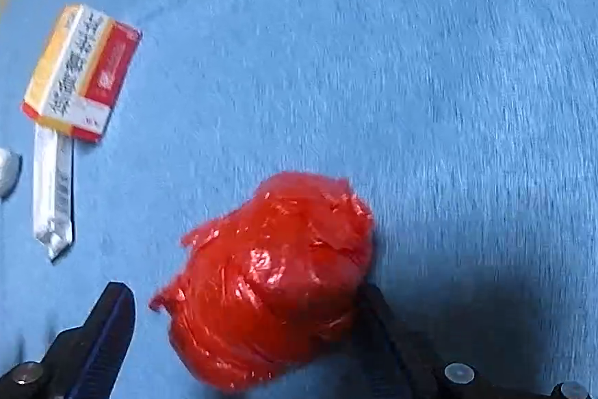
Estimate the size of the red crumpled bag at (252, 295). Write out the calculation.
Real size: about 7.6 cm
Edge pixels: (174, 349), (371, 214)
Size in pixels = sqrt((371 - 174)^2 + (349 - 214)^2) = 239 px
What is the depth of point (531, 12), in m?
0.107
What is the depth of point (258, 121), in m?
0.180
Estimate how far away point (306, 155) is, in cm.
16.1
